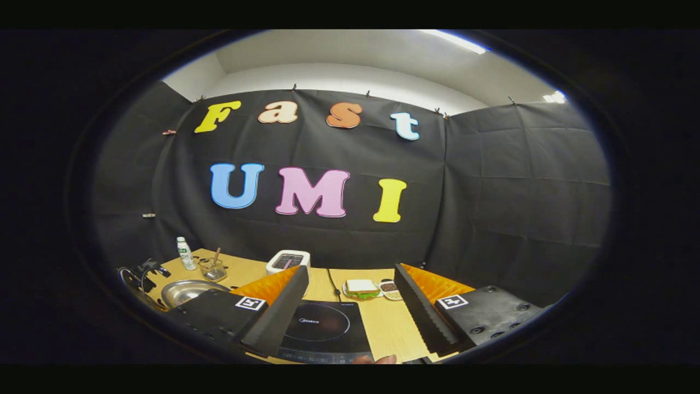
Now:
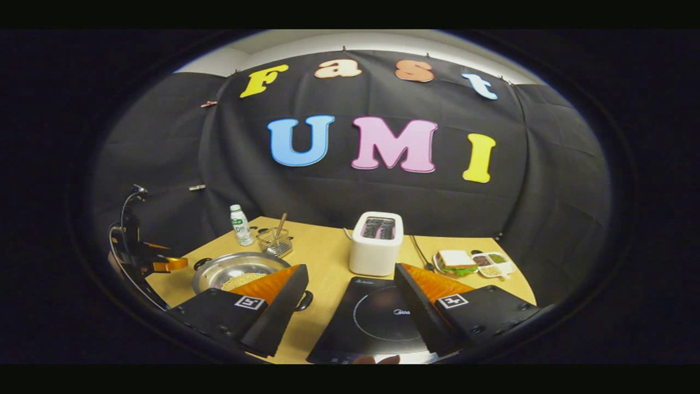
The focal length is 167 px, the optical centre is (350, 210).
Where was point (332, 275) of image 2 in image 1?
hidden
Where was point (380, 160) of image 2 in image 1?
[299, 206]
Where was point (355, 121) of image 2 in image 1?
[280, 171]
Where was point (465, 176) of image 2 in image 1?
[375, 218]
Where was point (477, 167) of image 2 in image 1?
[387, 209]
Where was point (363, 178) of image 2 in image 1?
[285, 222]
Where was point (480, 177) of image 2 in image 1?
[391, 218]
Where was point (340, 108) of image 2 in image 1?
[271, 156]
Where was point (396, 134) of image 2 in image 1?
[313, 184]
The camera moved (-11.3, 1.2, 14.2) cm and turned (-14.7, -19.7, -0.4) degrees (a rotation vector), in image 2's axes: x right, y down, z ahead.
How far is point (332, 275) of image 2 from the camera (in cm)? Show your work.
In image 1: hidden, so can't triangulate
Estimated depth ~ 42.5 cm
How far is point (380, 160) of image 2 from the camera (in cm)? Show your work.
In image 1: (299, 206)
Lens distortion: too large to triangulate
Estimated depth ~ 68.1 cm
